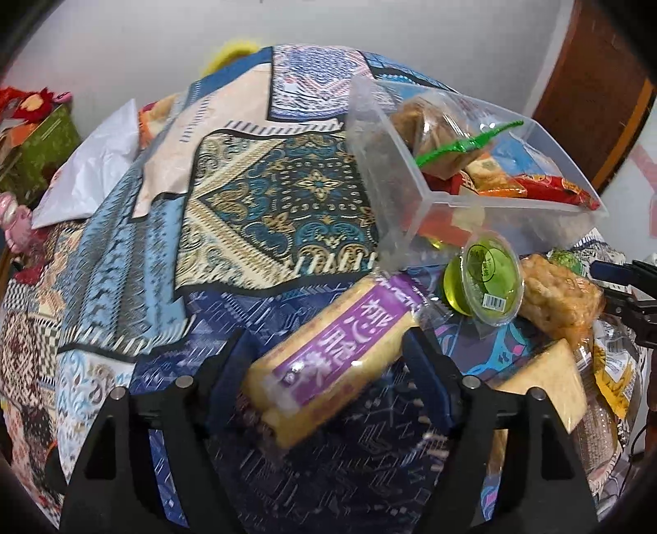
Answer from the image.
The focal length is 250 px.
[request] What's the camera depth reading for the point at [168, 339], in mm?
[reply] 132
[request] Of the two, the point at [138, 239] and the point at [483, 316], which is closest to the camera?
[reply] point at [483, 316]
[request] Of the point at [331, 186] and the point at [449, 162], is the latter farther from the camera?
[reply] no
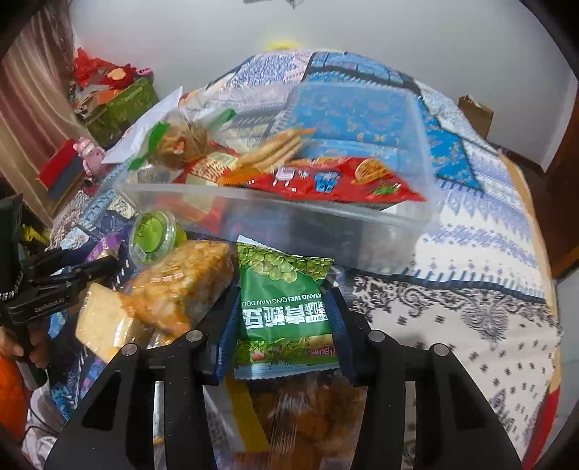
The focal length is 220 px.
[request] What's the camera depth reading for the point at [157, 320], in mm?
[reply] 108
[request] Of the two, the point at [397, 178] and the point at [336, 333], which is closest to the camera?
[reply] point at [336, 333]
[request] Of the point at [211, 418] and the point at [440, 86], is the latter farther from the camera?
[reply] yes
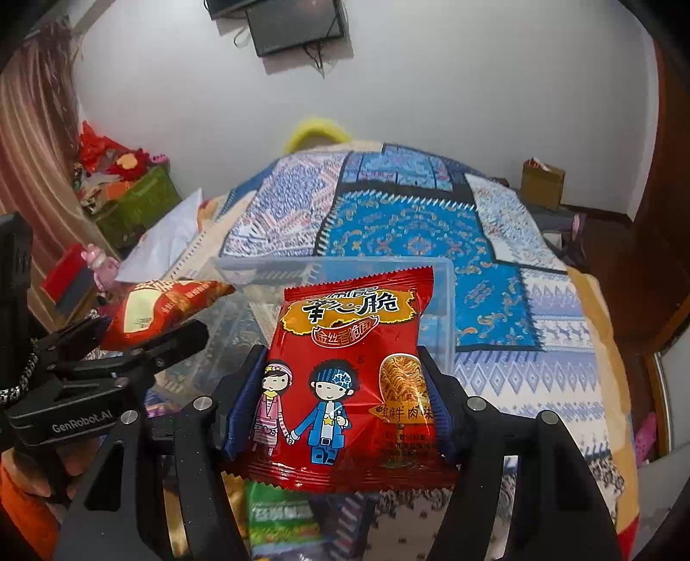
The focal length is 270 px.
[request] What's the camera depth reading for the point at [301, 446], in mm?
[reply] 74
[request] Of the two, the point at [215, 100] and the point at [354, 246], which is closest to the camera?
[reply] point at [354, 246]
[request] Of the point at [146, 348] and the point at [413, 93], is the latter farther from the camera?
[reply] yes
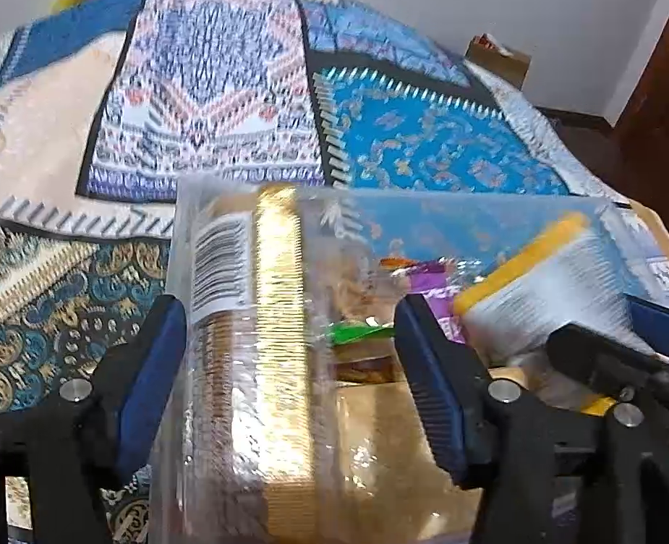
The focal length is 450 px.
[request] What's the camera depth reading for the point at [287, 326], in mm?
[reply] 115
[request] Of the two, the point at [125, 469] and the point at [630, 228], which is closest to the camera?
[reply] point at [125, 469]
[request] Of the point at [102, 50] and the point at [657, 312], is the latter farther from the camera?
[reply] no
